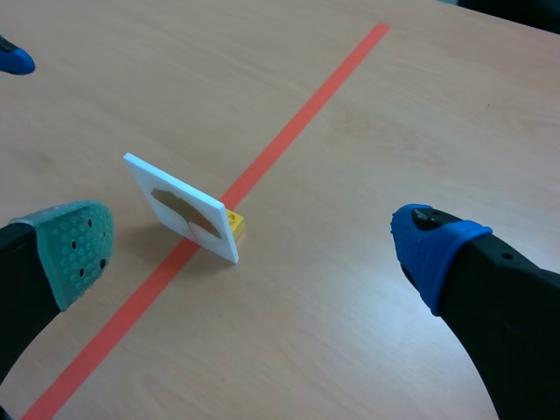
Q1. Answer this for the image: the surface at <55, 154> closer to the camera than the card at <179, 207>?
A1. No

Q2. Less than 630 mm between the lens and the surface at <388, 120>?
A2. Yes

Q3. Work out which of the surface at <177, 25> and the surface at <291, 286> is closer to the camera.
A3. The surface at <291, 286>

Q4. Which is closer: the surface at <131, 315>, the surface at <67, 220>?
A4. The surface at <67, 220>

